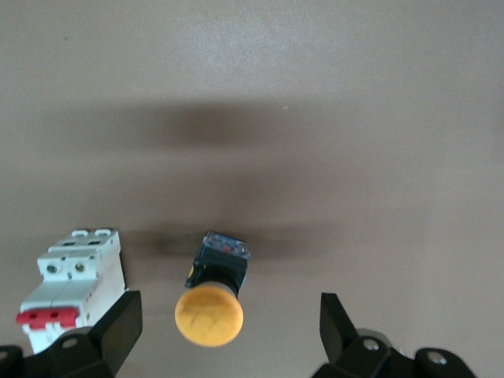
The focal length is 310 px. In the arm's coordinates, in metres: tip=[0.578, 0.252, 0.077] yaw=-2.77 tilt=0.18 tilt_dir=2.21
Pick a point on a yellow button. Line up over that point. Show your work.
Yellow button: pixel (210, 303)
Where the gripper would land: (233, 288)
Offset right in the image ≈ -0.013 m
Offset up in the image ≈ -0.003 m
Image right, in the arm's axes = (cos(yaw), sin(yaw)) = (cos(-2.77), sin(-2.77)) = (-0.932, -0.363)
Image up, in the arm's axes = (-sin(yaw), cos(yaw)) = (0.363, -0.932)
Move = offset right × image right + offset up × image up = -0.013 × (-0.932, -0.363) + (-0.003) × (0.363, -0.932) = (0.011, 0.008) m
New position = tip + move = (0.578, 0.252) + (0.011, 0.008) = (0.589, 0.260) m
Length of the move = √(0.011² + 0.008²) = 0.014 m
Lined up before the move (within 0.02 m)? 0.014 < 0.02, so yes
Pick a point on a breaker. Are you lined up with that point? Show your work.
Breaker: pixel (71, 287)
Where the gripper would land: (233, 288)
Offset right in the image ≈ -0.103 m
Offset up in the image ≈ -0.008 m
Image right, in the arm's axes = (cos(yaw), sin(yaw)) = (cos(-2.77), sin(-2.77)) = (-0.932, -0.363)
Image up, in the arm's axes = (-sin(yaw), cos(yaw)) = (0.363, -0.932)
Move = offset right × image right + offset up × image up = -0.103 × (-0.932, -0.363) + (-0.008) × (0.363, -0.932) = (0.093, 0.045) m
New position = tip + move = (0.578, 0.252) + (0.093, 0.045) = (0.671, 0.297) m
Length of the move = √(0.093² + 0.045²) = 0.103 m
Lined up (within 0.02 m)? 0.103 ≥ 0.02, so no
